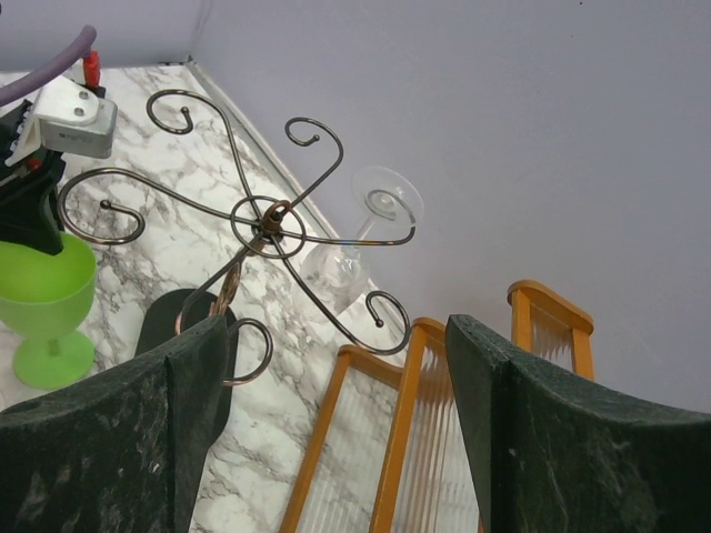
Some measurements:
**Which is at a greater distance from the camera, the rack located at (x=267, y=219) or the point at (x=326, y=379)? Use a full sentence.**
Of the rack located at (x=267, y=219) and the point at (x=326, y=379), the one with the larger depth is the point at (x=326, y=379).

**Give me the range from the camera to the point at (x=34, y=40). In cm, please. Roughly is fine. Use a full sentence.**
The point at (x=34, y=40) appears at a camera distance of 69 cm.

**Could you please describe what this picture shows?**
A wrist-camera view shows a curly metal rack with a clear stemmed glass on it above a marble-patterned surface, with a green goblet, another robot gripper and a wooden rack nearby.

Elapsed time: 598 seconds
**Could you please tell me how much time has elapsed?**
The elapsed time is 598 seconds.

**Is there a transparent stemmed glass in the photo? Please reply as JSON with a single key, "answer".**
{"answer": "yes"}

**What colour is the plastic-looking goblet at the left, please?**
Bright lime green

